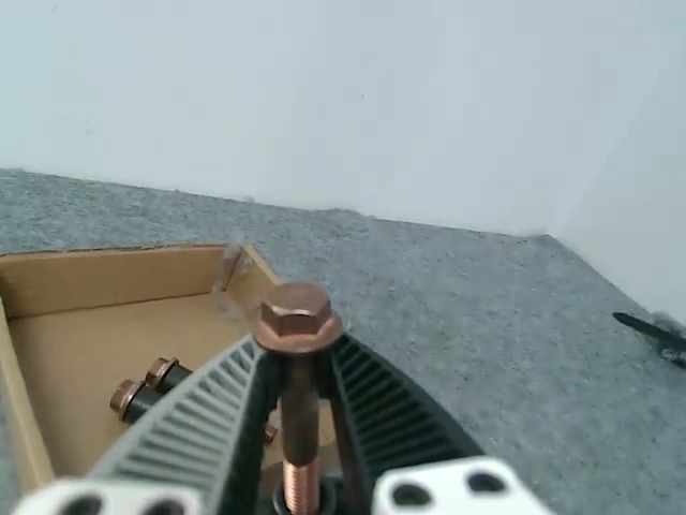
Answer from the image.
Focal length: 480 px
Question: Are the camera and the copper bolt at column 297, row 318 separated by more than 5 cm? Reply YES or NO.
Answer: YES

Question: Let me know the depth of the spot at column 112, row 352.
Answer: ~29.9 cm

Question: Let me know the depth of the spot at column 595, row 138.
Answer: ~74.9 cm

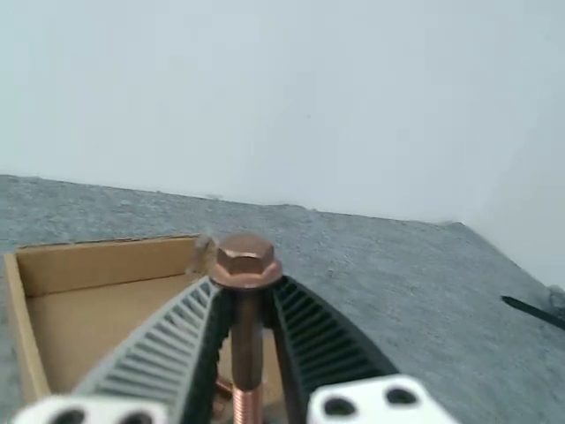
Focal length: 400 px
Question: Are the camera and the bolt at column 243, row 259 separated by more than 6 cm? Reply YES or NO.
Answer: YES

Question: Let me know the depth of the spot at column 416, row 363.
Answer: ~38.9 cm

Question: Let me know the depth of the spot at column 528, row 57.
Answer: ~65.2 cm

